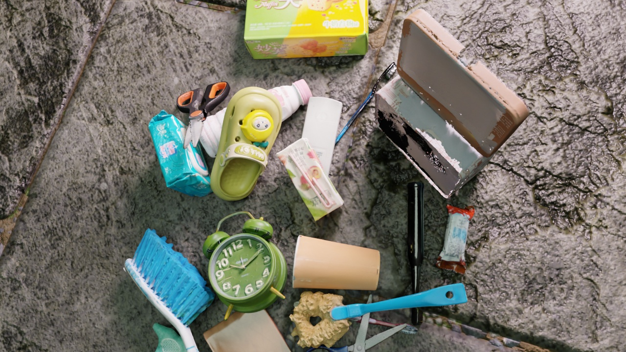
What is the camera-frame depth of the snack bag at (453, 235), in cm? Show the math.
Edge pixels: (468, 206), (458, 273)
Actual size across the line of sight: about 10.2 cm
Apparent size = sqrt((468 - 458)^2 + (273 - 206)^2) = 68 px
Focal length: about 450 px
Distance from the camera = focal length * actual size / apparent size = 450 * 10.2 / 68 = 67.5 cm
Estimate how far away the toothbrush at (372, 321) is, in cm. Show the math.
Edge pixels: (295, 302), (417, 331)
Actual size across the line of sight: about 18.6 cm
Apparent size = sqrt((417 - 295)^2 + (331 - 302)^2) = 125 px
Distance from the camera = focal length * actual size / apparent size = 450 * 18.6 / 125 = 67.0 cm
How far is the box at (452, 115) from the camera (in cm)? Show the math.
Edge pixels: (404, 21), (518, 127)
Actual size across the line of sight: about 21.1 cm
Apparent size = sqrt((518 - 404)^2 + (127 - 21)^2) = 156 px
Distance from the camera = focal length * actual size / apparent size = 450 * 21.1 / 156 = 60.9 cm
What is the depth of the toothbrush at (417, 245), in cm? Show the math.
Edge pixels: (416, 182), (415, 325)
Actual size across the line of sight: about 21.7 cm
Apparent size = sqrt((416 - 415)^2 + (325 - 182)^2) = 143 px
Distance from the camera = focal length * actual size / apparent size = 450 * 21.7 / 143 = 68.3 cm
